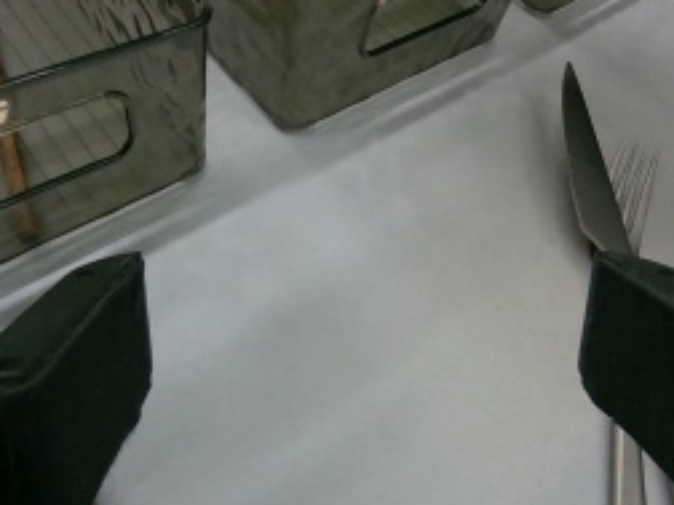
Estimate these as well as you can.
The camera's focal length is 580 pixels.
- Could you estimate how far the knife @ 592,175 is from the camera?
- It's about 25.8 cm away.
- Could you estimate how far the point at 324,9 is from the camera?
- It's about 21.2 cm away.
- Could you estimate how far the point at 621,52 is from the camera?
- It's about 34.2 cm away.
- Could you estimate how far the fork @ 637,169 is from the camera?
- It's about 29.0 cm away.
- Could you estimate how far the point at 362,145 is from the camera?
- It's about 26.9 cm away.
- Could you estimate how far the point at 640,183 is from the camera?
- It's about 28.6 cm away.
